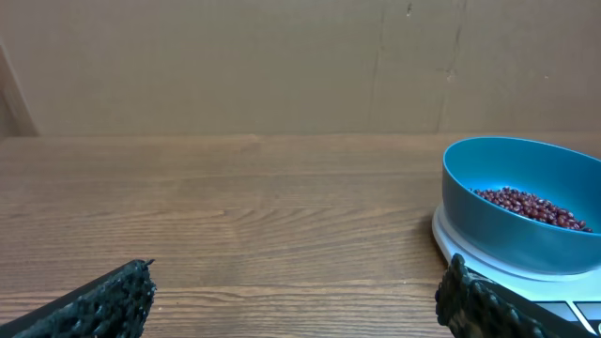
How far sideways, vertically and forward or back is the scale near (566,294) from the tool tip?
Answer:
23.2cm right; 14.2cm down; 12.0cm forward
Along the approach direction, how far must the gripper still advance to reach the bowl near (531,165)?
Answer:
24.2cm
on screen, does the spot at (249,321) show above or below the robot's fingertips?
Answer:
below
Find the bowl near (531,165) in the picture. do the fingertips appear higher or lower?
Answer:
lower
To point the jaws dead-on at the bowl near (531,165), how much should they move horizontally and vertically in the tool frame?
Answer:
26.2cm right; 7.5cm down
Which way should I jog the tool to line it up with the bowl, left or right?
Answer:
right
